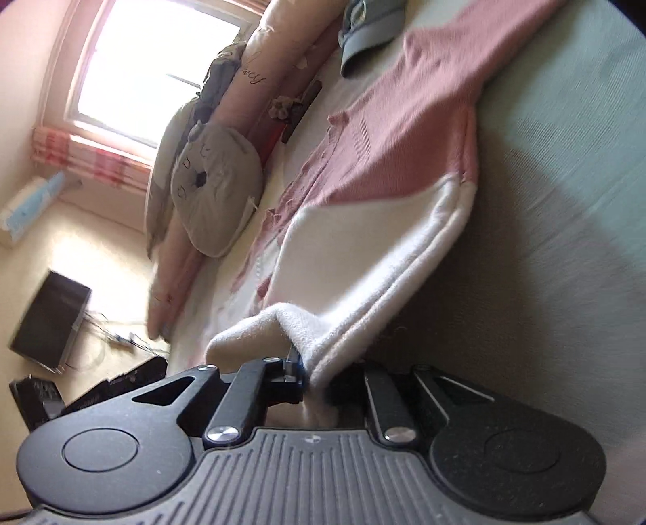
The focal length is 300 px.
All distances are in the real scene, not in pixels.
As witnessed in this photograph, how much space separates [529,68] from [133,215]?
10.099 ft

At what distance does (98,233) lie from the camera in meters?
2.222

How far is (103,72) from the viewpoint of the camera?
170.2 cm

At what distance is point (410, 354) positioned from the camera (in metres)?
0.153

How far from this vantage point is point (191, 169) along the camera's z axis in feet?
2.331

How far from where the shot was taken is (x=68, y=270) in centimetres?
181.8

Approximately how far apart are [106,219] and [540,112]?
3.147m

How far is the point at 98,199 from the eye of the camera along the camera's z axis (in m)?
2.331

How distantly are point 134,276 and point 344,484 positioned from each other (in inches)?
103.19

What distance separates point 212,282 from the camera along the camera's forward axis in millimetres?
784

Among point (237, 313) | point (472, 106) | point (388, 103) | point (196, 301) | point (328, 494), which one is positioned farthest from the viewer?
point (196, 301)

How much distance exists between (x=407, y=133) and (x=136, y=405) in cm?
18.9

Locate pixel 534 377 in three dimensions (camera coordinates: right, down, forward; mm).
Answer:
(91, 41, 94)

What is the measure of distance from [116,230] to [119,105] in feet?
3.945

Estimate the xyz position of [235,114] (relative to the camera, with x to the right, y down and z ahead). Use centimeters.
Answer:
(-19.8, -41.9, 67.5)

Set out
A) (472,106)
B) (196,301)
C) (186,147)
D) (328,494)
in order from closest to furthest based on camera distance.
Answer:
1. (328,494)
2. (472,106)
3. (186,147)
4. (196,301)

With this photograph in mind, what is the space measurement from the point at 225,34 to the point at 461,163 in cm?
261.4

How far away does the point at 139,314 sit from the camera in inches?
79.41

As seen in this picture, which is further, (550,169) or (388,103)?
(388,103)

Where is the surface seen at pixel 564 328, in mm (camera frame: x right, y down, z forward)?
(100, 20, 87)

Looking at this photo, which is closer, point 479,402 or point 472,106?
point 479,402

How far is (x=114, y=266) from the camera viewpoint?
2142mm
